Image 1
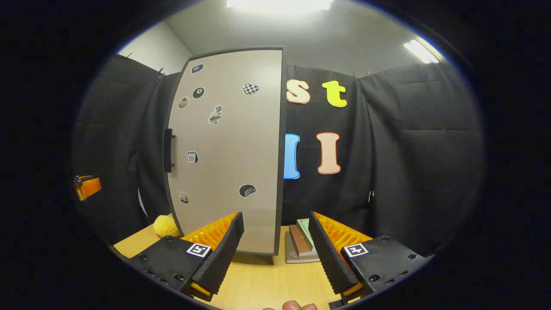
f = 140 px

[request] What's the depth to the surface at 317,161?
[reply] 100.1cm
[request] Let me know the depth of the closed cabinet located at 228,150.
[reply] 36.0cm
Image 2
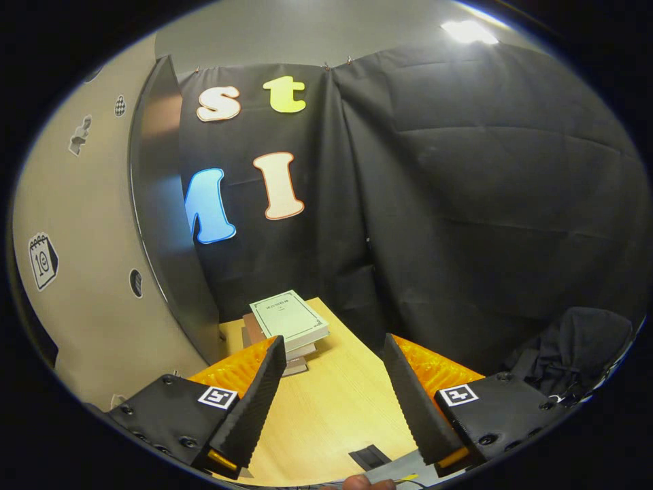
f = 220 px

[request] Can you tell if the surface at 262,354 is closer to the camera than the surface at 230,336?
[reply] yes
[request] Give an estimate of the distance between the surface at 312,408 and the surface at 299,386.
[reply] 9.7cm
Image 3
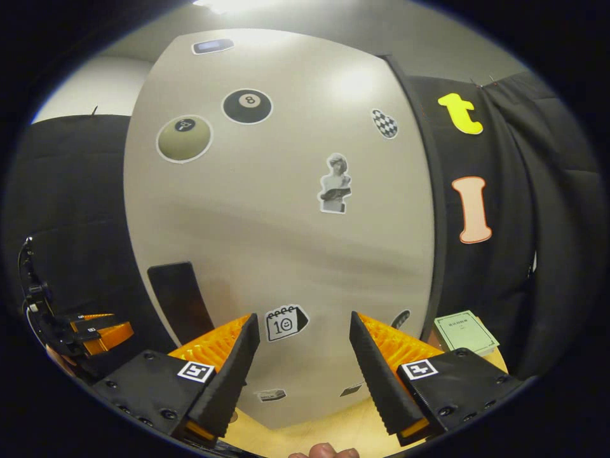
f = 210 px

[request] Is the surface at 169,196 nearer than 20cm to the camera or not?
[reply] yes
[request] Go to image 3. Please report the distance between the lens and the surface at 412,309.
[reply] 26.3cm
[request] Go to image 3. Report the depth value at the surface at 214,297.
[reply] 13.5cm
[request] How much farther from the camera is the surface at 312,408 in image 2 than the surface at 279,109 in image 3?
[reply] 25.0cm
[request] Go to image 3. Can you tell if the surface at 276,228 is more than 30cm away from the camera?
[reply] no
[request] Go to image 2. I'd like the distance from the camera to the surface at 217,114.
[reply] 62.5cm
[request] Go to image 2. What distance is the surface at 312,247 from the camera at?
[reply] 88.5cm
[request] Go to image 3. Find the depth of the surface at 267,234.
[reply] 15.6cm
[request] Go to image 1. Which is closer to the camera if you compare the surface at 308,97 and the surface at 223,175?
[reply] the surface at 223,175
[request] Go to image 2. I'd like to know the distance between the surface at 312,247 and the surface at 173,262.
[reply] 58.2cm
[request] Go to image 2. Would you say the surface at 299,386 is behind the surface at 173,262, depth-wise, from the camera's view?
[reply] yes
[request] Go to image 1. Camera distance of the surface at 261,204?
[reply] 37.0cm
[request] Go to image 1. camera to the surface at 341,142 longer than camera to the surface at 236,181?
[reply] yes
